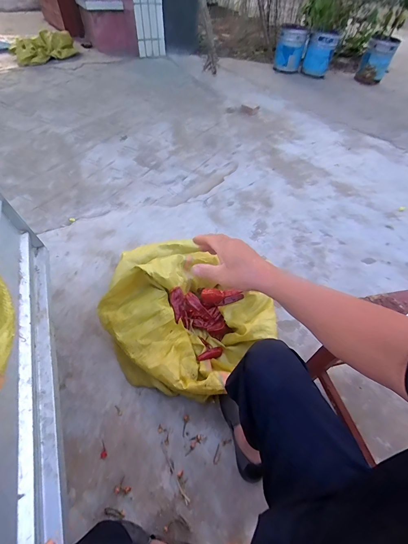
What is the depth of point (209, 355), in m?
0.952
